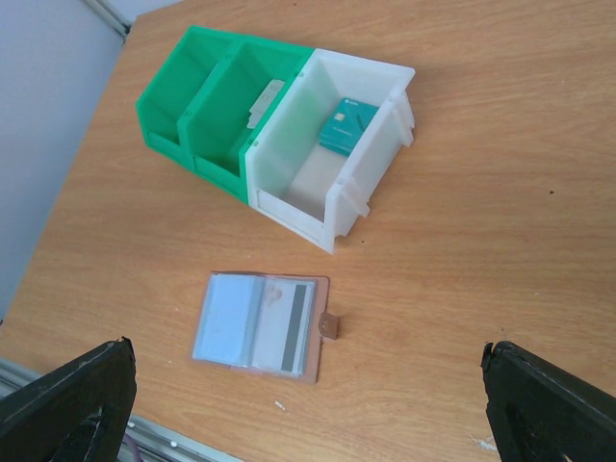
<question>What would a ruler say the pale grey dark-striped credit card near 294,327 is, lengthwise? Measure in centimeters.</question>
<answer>Approx. 9.2 cm.</answer>
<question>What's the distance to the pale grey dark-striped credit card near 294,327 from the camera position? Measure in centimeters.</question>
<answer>Approx. 37.7 cm.</answer>
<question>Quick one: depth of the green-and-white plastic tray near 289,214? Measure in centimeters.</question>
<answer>Approx. 38.4 cm.</answer>
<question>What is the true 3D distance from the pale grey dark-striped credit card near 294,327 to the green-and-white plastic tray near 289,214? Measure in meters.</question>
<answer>Approx. 0.114 m.</answer>
